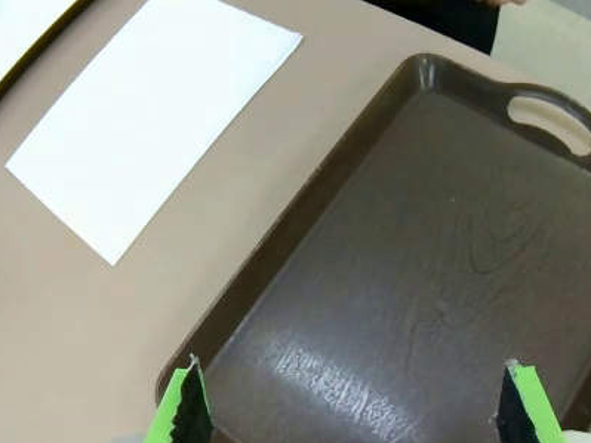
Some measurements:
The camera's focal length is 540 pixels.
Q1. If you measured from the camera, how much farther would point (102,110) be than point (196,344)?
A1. about 14.4 cm

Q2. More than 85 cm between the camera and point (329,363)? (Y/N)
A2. N

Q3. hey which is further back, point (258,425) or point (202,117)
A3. point (202,117)

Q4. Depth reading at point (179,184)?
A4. about 49.3 cm

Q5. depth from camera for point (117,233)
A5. about 48.6 cm

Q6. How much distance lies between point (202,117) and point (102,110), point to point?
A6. about 12.4 cm

